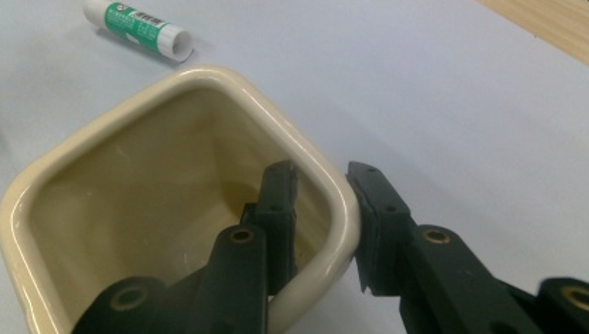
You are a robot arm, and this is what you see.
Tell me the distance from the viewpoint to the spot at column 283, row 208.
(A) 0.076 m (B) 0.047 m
(A) 0.076 m
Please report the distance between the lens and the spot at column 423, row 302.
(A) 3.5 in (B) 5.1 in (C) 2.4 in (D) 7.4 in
(C) 2.4 in
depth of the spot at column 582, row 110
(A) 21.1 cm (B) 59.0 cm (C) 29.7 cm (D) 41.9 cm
(A) 21.1 cm
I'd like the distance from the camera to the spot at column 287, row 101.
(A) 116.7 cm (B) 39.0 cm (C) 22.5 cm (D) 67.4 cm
(C) 22.5 cm
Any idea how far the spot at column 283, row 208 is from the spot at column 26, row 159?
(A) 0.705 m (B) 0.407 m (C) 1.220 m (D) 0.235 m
(D) 0.235 m
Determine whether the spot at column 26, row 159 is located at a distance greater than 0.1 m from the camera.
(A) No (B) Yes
(B) Yes
